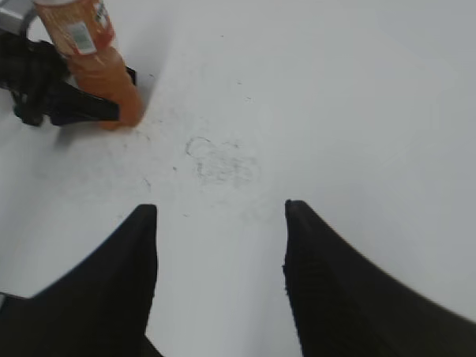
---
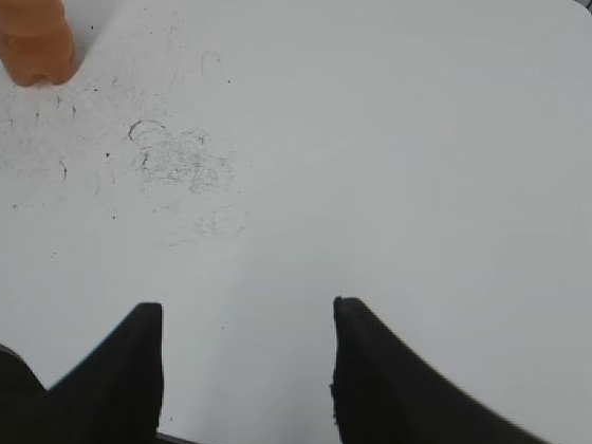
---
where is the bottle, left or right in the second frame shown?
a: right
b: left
b
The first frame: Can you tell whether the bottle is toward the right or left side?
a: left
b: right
a
